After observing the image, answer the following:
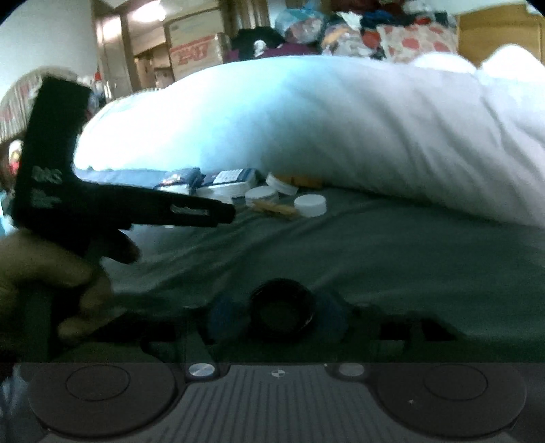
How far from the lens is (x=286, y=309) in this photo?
0.125 m

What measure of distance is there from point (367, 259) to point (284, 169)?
17.6 cm

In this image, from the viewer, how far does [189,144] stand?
0.390m

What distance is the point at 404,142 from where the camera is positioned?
23.5cm

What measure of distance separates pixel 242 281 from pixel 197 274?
0.040 m

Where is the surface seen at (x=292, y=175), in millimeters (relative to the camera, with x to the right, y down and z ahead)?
(16, -70, 313)

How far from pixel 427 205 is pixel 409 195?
0.89 inches

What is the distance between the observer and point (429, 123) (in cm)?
22.5

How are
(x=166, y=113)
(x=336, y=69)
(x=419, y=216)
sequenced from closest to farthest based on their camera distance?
(x=419, y=216)
(x=336, y=69)
(x=166, y=113)

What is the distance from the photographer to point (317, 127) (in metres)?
0.286

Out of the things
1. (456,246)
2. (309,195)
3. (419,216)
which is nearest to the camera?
(456,246)

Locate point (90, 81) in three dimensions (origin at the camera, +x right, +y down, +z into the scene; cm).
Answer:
(-176.0, -140.1, 156.3)

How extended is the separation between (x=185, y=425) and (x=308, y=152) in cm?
29.5

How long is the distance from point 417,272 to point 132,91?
10.017 feet

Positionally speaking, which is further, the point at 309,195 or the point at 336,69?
the point at 336,69

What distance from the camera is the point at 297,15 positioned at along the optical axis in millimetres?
1188

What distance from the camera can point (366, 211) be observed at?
242 millimetres

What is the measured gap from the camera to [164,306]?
16.7cm

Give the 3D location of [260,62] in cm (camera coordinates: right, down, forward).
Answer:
(-3.3, -29.2, 36.9)

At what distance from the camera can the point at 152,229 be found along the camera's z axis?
0.274 m

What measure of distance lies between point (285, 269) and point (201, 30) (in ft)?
6.044

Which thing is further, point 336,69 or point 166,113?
point 166,113

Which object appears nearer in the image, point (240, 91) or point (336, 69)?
point (336, 69)
